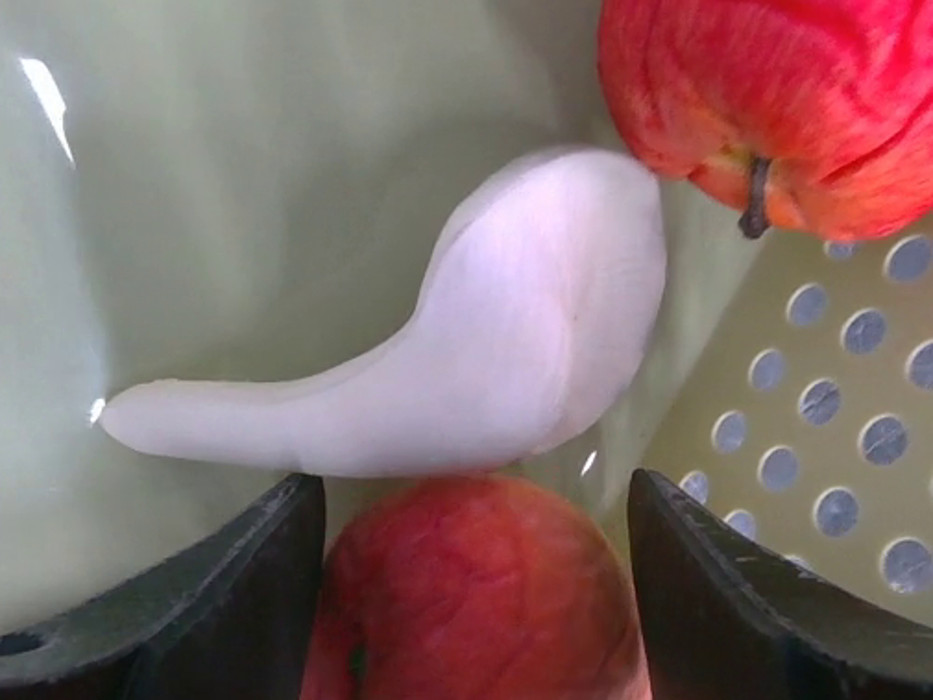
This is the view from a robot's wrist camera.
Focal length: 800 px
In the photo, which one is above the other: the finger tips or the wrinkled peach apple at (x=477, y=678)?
the finger tips

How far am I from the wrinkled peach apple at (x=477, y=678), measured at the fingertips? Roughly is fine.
about 4 centimeters

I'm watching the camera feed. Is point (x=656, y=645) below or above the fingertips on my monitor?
below

